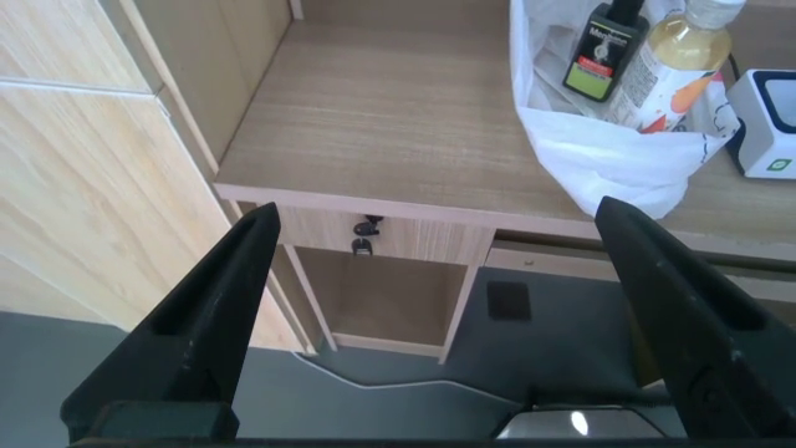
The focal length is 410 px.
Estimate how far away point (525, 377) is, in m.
1.036
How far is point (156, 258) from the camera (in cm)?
63.4
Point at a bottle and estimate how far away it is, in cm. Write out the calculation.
Position in the image: (684, 51)
Endpoints: (646, 41), (709, 81)
Apparent size = √((709 − 646)² + (81 − 41)²) = 75 px
Physical size ≈ 6.9 cm
Distance = focal length × physical size / apparent size = 410 × 6.9 / 75 = 37.7 cm
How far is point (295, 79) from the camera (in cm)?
54.3
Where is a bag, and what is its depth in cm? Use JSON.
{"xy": [606, 161], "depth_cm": 38.9}
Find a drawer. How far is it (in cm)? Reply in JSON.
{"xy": [421, 240], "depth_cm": 52.0}
